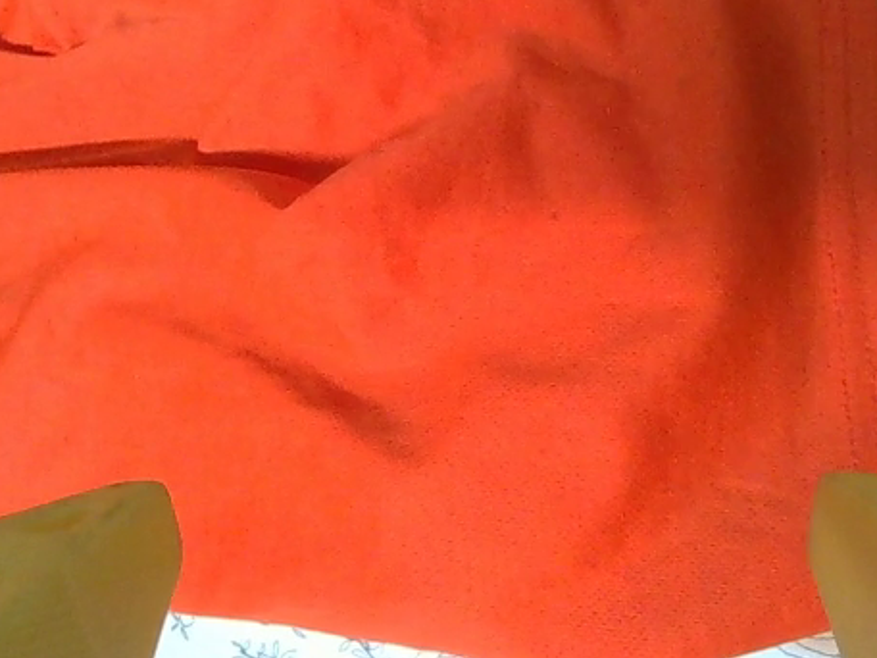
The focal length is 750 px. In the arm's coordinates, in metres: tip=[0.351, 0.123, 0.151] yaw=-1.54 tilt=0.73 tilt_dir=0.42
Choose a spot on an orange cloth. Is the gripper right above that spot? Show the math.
Orange cloth: at (443, 249)
Spot straight below the gripper: (632, 448)
Offset right in the picture ≈ -0.054 m
Offset up in the picture ≈ 0.060 m
Picture right, in the arm's axes = (cos(yaw), sin(yaw)) = (cos(-1.54), sin(-1.54)) = (0.031, -1.000)
Picture up, in the arm's axes = (-sin(yaw), cos(yaw)) = (1.000, 0.031)
Move = offset right · picture right + offset up · picture up = -0.054 · (0.031, -1.000) + 0.060 · (1.000, 0.031) = (0.058, 0.056) m
Target = tip + move = (0.351, 0.123) + (0.058, 0.056) = (0.409, 0.179) m
Distance to move = √(0.058² + 0.056²) = 0.081 m
Lined up (within 0.02 m)? 0.081 ≥ 0.02, so no
